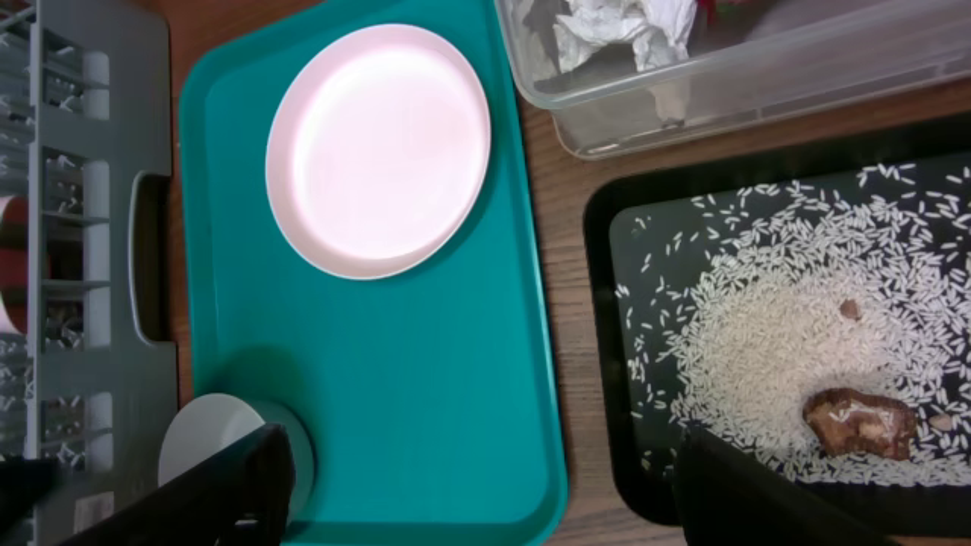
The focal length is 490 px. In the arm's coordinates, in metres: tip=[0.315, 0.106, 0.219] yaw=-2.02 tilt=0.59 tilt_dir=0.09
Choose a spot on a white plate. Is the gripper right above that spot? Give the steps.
White plate: pixel (383, 131)
Going straight down, the gripper lands at: (600, 352)
Error right in the image: about -0.158 m
Error up in the image: about 0.159 m
Image right, in the arm's axes = (cos(yaw), sin(yaw)) = (cos(-2.02), sin(-2.02)) = (-0.434, -0.901)
Image up, in the arm's axes = (-sin(yaw), cos(yaw)) = (0.901, -0.434)
Move = error right * image right + error up * image up = -0.158 * (-0.434, -0.901) + 0.159 * (0.901, -0.434) = (0.212, 0.073) m
Target = tip + move = (0.315, 0.106) + (0.212, 0.073) = (0.527, 0.179) m
Length of the move = sqrt(0.212^2 + 0.073^2) = 0.224 m
Lined up (within 0.02 m)? 0.224 >= 0.02, so no
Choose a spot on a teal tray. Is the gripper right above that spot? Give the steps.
Teal tray: pixel (402, 358)
Going straight down, the gripper lands at: (600, 352)
Error right in the image: about -0.141 m
Error up in the image: about -0.009 m
Image right, in the arm's axes = (cos(yaw), sin(yaw)) = (cos(-2.02), sin(-2.02)) = (-0.434, -0.901)
Image up, in the arm's axes = (-sin(yaw), cos(yaw)) = (0.901, -0.434)
Move = error right * image right + error up * image up = -0.141 * (-0.434, -0.901) + (-0.009) * (0.901, -0.434) = (0.053, 0.131) m
Target = tip + move = (0.315, 0.106) + (0.053, 0.131) = (0.368, 0.237) m
Length of the move = sqrt(0.053^2 + 0.131^2) = 0.141 m
Lined up (within 0.02 m)? 0.141 >= 0.02, so no
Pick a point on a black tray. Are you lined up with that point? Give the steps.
Black tray: pixel (905, 510)
Going straight down, the gripper lands at: (600, 352)
Error right in the image: about 0.150 m
Error up in the image: about -0.074 m
Image right, in the arm's axes = (cos(yaw), sin(yaw)) = (cos(-2.02), sin(-2.02)) = (-0.434, -0.901)
Image up, in the arm's axes = (-sin(yaw), cos(yaw)) = (0.901, -0.434)
Move = error right * image right + error up * image up = 0.150 * (-0.434, -0.901) + (-0.074) * (0.901, -0.434) = (-0.132, -0.103) m
Target = tip + move = (0.315, 0.106) + (-0.132, -0.103) = (0.183, 0.003) m
Length of the move = sqrt((-0.132)^2 + (-0.103)^2) = 0.167 m
Lined up (within 0.02 m)? 0.167 >= 0.02, so no
